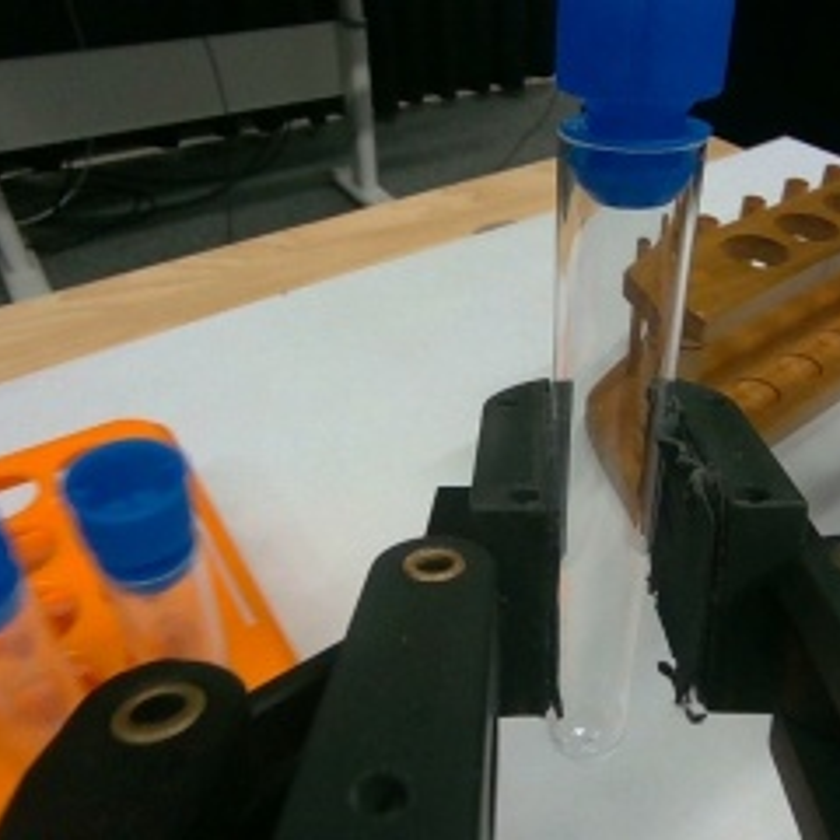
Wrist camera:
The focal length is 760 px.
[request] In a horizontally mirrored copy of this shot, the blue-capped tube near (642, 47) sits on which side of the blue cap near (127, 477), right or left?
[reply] left
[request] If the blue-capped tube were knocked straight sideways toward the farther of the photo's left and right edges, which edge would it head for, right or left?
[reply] left
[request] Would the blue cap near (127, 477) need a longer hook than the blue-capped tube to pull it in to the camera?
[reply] yes
